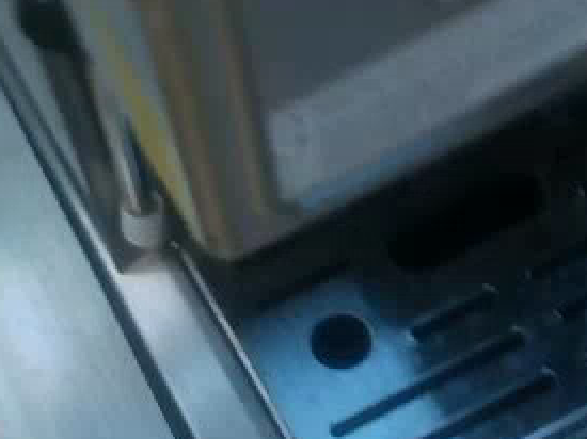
camera-to-point (248, 13) distance (mm): 176
sensor-to-point (408, 216) distance (mm): 411
est. distance point (581, 194) to point (287, 209) (mm): 219
nearer of point (287, 209) and point (56, 244): point (287, 209)
point (242, 84) camera distance (mm): 186
depth of point (97, 346) (mm): 401
viewer distance to point (581, 194) (mm): 413
